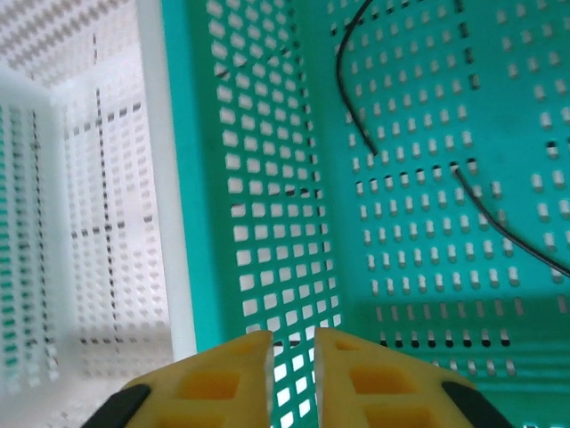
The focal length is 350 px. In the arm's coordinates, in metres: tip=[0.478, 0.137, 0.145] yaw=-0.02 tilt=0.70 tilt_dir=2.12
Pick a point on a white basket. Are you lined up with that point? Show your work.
White basket: at (90, 177)
Going straight down, the gripper lands at: (382, 294)
Error right in the image ≈ -0.257 m
Error up in the image ≈ 0.100 m
Image right, in the arm's axes = (cos(yaw), sin(yaw)) = (cos(-0.02), sin(-0.02)) = (1.000, -0.020)
Image up, in the arm's axes = (-sin(yaw), cos(yaw)) = (0.020, 1.000)
Move = error right × image right + error up × image up = -0.257 × (1.000, -0.020) + 0.100 × (0.020, 1.000) = (-0.255, 0.105) m
Goal = tip + move = (0.478, 0.137) + (-0.255, 0.105) = (0.223, 0.242) m
Length of the move = √((-0.255)² + 0.105²) = 0.276 m
Lined up (within 0.02 m)? 0.276 ≥ 0.02, so no
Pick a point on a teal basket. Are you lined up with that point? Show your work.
Teal basket: at (312, 232)
Going straight down, the gripper lands at: (382, 294)
Error right in the image ≈ -0.031 m
Error up in the image ≈ 0.037 m
Image right, in the arm's axes = (cos(yaw), sin(yaw)) = (cos(-0.02), sin(-0.02)) = (1.000, -0.020)
Image up, in the arm's axes = (-sin(yaw), cos(yaw)) = (0.020, 1.000)
Move = error right × image right + error up × image up = -0.031 × (1.000, -0.020) + 0.037 × (0.020, 1.000) = (-0.030, 0.038) m
Goal = tip + move = (0.478, 0.137) + (-0.030, 0.038) = (0.448, 0.175) m
Length of the move = √((-0.030)² + 0.038²) = 0.048 m
Lined up (within 0.02 m)? 0.048 ≥ 0.02, so no
